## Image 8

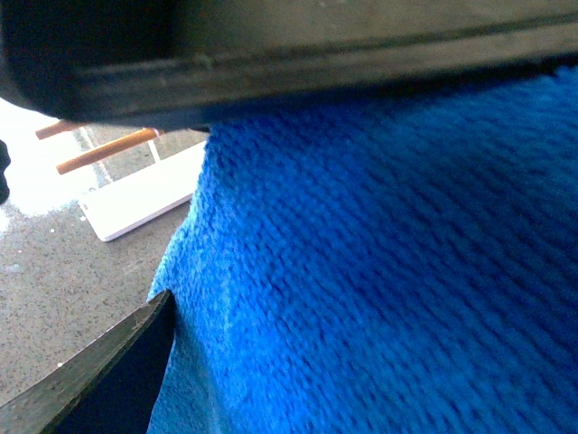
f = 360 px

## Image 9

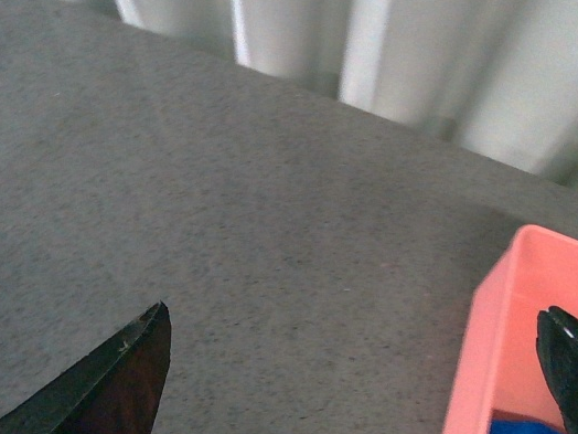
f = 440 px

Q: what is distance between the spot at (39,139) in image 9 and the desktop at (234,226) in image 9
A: ~9.5 inches
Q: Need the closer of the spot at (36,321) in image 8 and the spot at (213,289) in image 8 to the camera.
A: The spot at (213,289) in image 8 is nearer.
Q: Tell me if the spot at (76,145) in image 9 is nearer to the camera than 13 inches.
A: no
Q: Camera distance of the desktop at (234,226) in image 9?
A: I'd say 17.2 inches.
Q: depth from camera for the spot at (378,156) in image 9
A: Maybe 19.1 inches.
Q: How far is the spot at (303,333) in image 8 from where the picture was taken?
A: Approximately 2.5 inches.
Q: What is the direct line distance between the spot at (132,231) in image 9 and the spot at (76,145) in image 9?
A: About 5.1 inches apart.
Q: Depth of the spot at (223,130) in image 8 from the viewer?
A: 2.8 inches or so.
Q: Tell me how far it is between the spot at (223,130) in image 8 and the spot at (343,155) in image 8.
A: Around 1.0 inches, point to point.
